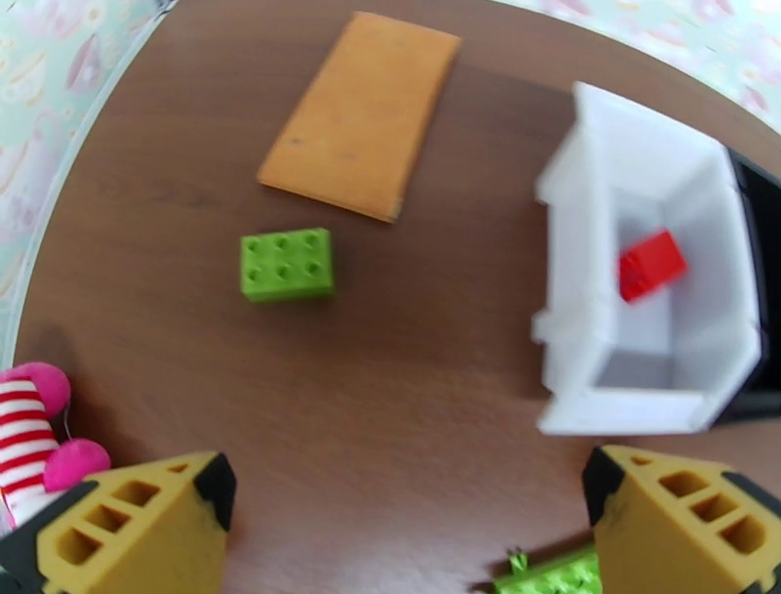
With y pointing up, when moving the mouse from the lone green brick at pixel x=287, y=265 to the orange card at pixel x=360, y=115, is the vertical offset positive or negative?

positive

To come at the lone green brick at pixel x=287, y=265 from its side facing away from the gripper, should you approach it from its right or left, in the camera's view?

left

